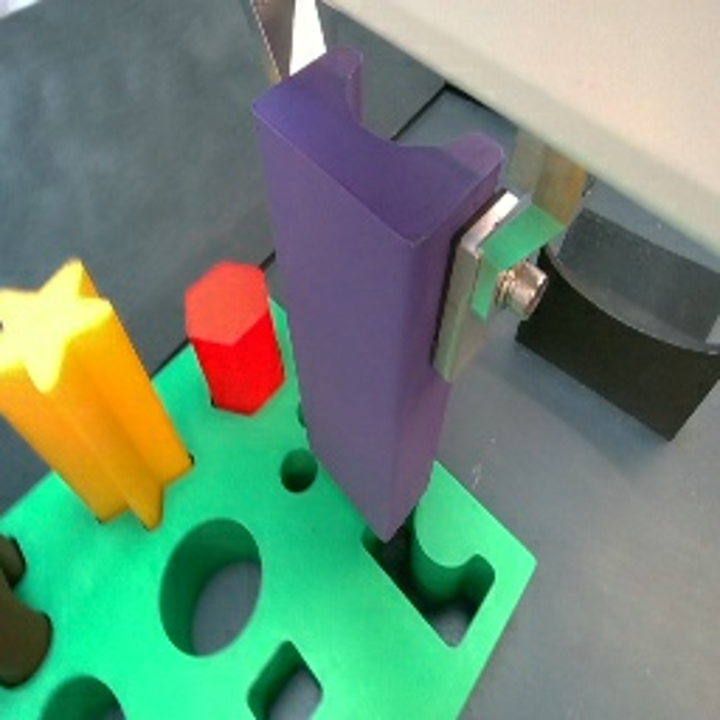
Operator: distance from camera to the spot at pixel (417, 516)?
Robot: 238 mm
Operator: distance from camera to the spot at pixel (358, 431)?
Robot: 181 mm
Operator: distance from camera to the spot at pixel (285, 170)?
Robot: 129 mm
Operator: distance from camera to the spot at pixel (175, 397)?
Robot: 282 mm
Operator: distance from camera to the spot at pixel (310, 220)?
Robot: 131 mm
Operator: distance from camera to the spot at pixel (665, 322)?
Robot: 349 mm
